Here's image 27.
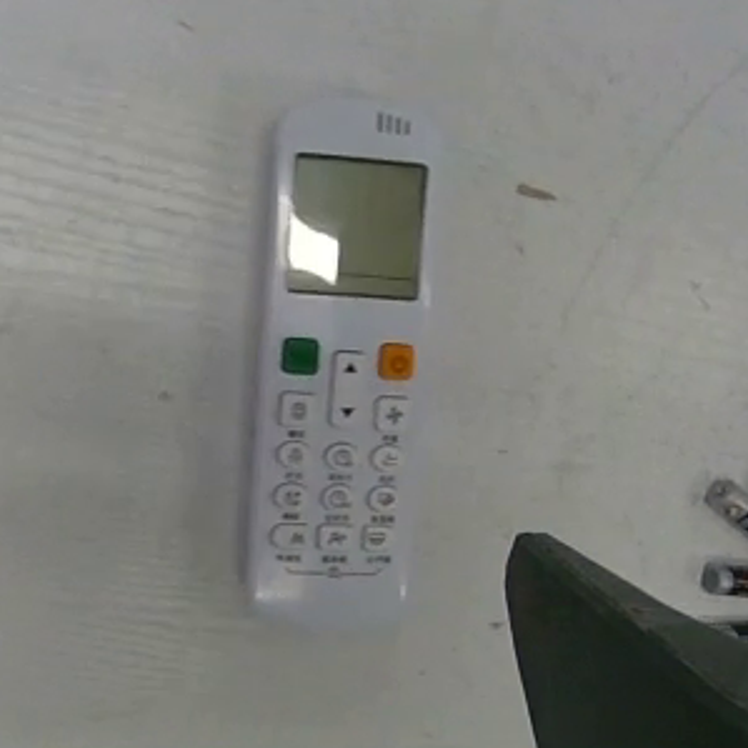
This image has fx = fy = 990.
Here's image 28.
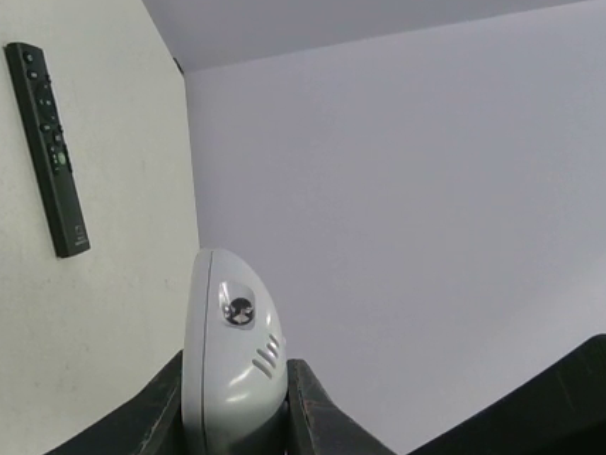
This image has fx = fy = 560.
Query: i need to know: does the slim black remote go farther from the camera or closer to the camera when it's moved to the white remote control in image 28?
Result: Closer.
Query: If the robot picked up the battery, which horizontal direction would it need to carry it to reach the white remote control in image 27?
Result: Left.
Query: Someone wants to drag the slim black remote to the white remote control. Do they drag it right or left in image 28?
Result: Right.
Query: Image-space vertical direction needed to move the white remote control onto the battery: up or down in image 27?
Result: Down.
